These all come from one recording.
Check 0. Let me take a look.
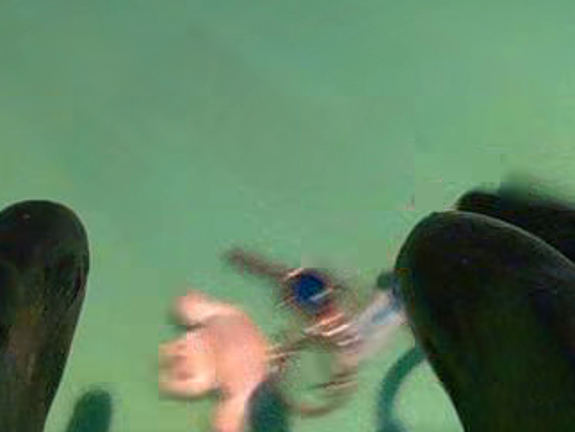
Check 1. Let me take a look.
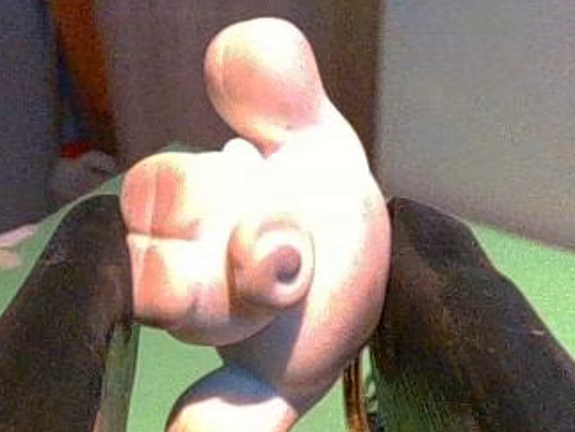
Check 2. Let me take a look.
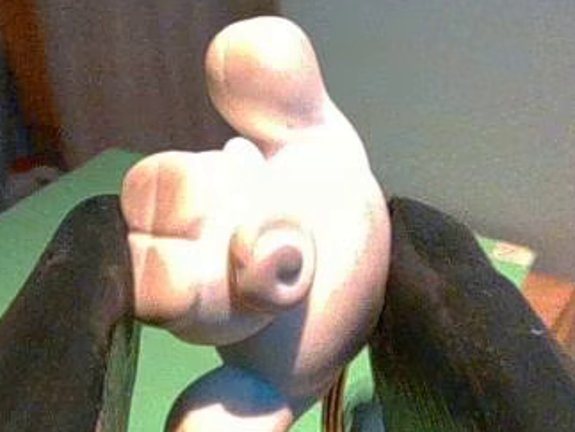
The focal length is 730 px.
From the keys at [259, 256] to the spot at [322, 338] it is 0.014 meters.
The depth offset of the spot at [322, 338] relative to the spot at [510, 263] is -0.519 meters.
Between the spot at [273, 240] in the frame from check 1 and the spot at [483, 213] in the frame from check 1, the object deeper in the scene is the spot at [483, 213] in the frame from check 1.
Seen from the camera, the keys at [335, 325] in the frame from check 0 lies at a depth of 0.292 meters.
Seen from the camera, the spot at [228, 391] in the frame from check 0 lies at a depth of 0.263 meters.
